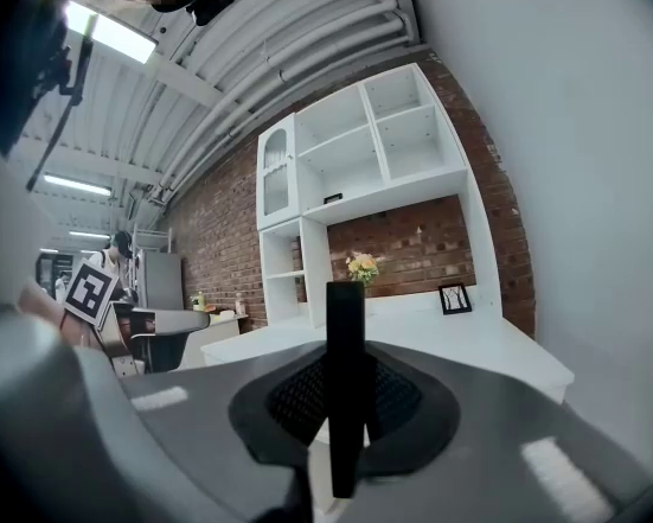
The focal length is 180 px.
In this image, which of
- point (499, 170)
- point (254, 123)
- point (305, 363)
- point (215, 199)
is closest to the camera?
point (305, 363)

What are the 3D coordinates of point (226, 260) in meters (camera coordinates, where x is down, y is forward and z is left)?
(-0.003, 1.624, 0.955)

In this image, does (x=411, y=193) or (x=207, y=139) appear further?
(x=207, y=139)

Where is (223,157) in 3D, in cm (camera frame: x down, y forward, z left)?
(-122.1, 181.4, 126.5)

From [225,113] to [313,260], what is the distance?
70.44 inches

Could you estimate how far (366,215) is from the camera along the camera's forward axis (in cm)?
87.9

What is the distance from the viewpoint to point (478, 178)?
656 mm

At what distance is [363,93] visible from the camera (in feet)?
2.100

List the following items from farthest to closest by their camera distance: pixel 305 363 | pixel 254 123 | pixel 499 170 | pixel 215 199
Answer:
pixel 215 199 → pixel 254 123 → pixel 499 170 → pixel 305 363

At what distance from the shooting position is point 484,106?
526 mm

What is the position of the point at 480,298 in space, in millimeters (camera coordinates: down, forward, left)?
(161, 571, -621)

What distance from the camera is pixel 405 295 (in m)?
0.767

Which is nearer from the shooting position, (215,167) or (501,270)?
(501,270)

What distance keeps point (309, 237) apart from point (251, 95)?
1454 millimetres

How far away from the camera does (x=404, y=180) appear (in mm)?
557

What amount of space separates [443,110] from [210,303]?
7.927ft

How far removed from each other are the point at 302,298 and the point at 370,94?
125.4 centimetres

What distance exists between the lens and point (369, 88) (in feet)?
2.147

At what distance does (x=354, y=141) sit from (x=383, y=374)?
900 mm

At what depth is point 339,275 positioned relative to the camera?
40.74 inches

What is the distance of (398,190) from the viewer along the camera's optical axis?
609 millimetres

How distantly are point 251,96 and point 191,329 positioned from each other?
5.926 ft

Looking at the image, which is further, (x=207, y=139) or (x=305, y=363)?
(x=207, y=139)
